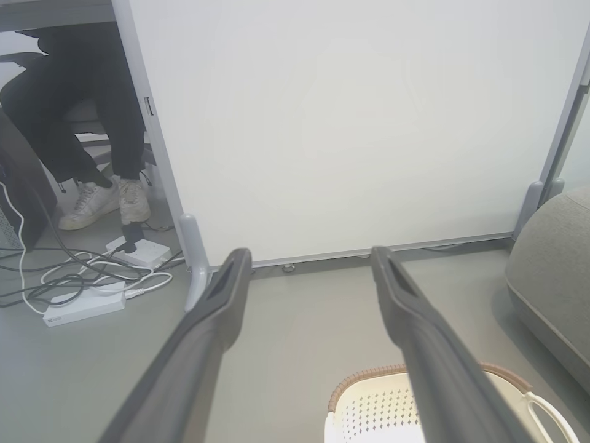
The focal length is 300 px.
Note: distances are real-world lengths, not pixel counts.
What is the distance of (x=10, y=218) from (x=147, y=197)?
1.688ft

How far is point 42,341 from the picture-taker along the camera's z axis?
747mm

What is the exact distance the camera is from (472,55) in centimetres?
63.1

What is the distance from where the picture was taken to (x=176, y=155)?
679mm

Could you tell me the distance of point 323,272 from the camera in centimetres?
90.0

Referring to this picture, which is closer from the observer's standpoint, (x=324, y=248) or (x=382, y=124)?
(x=382, y=124)

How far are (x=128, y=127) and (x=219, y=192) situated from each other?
2.463 feet

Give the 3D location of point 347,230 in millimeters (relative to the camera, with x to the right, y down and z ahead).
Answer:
(146, 25, 816)

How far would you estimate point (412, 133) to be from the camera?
702 mm

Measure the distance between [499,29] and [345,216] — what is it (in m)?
0.534

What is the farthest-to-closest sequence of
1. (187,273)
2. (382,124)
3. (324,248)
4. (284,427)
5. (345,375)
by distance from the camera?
(187,273), (324,248), (382,124), (345,375), (284,427)

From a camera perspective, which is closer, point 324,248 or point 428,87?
point 428,87

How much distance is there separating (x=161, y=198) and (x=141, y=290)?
2.234 feet

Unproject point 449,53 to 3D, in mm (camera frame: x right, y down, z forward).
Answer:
(331, -361, 625)

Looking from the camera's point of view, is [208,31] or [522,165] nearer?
[208,31]

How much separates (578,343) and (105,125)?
5.119 ft

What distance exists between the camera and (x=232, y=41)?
22.98 inches

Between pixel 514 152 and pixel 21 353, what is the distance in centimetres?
133.5

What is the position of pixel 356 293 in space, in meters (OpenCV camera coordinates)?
(0.171, 0.199, 0.806)

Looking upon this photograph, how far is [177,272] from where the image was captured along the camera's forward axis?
3.152 feet

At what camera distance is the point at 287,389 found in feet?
1.931

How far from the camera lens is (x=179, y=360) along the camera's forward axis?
0.066 metres

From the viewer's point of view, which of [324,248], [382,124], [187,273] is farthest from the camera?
[187,273]
